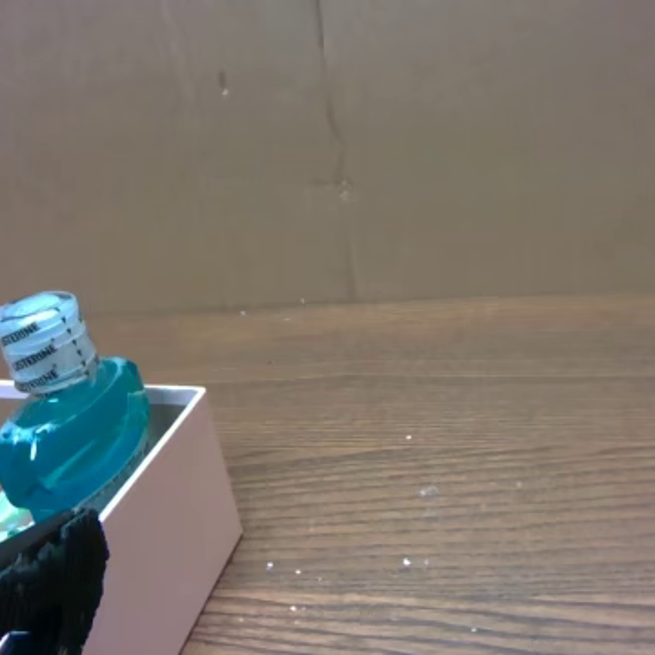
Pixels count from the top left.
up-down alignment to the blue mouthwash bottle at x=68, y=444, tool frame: Down: 72 mm.
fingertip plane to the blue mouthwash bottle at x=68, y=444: 123 mm.
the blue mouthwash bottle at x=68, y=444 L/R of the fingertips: Left.
